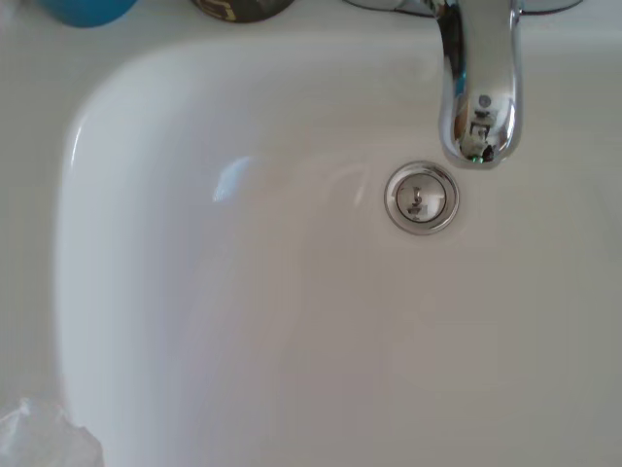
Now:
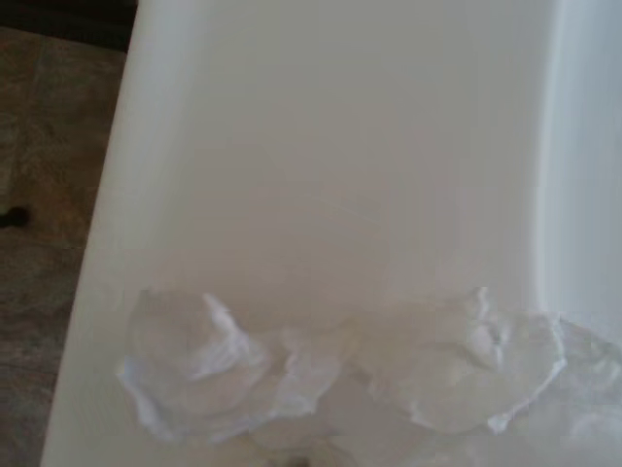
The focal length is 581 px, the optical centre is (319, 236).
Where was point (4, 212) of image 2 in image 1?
out of view
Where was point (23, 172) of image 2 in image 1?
out of view
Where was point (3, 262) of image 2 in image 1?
out of view
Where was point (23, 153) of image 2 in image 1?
out of view
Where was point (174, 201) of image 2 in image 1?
out of view
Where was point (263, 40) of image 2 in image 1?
out of view
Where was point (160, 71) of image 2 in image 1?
out of view
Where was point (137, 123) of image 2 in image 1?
out of view
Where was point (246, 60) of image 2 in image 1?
out of view
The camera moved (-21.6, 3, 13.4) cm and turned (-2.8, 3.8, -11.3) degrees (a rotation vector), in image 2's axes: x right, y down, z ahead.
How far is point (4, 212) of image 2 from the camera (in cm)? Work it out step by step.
Same point in image 1: out of view, so can't triangulate
Depth ≈ 91.3 cm
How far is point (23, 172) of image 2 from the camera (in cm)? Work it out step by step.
Same point in image 1: out of view, so can't triangulate
Depth ≈ 91.9 cm
